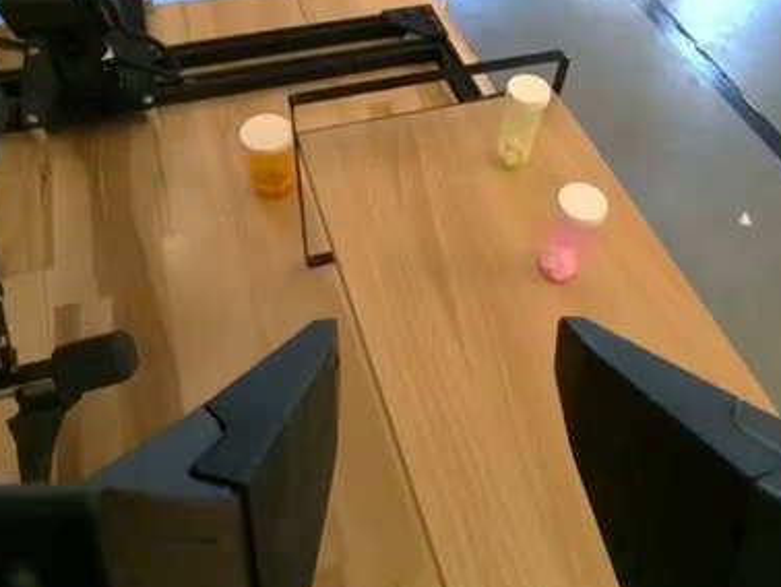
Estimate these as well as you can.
Q1. If a tool sits on the right side of the pink bottle near (569, 232) in the camera's view and pushes it sideways, will the pink bottle near (569, 232) move away from the gripper?
A1. no

Q2. Suppose the image is rotated 180 degrees. Which of the pink bottle near (569, 232) or the yellowish bottle near (523, 120) would end up nearer the bottom edge?
A2. the yellowish bottle

Q3. If the gripper shifted slightly left, as seen from its camera, would its distance to the yellowish bottle near (523, 120) become smaller or larger?
A3. larger

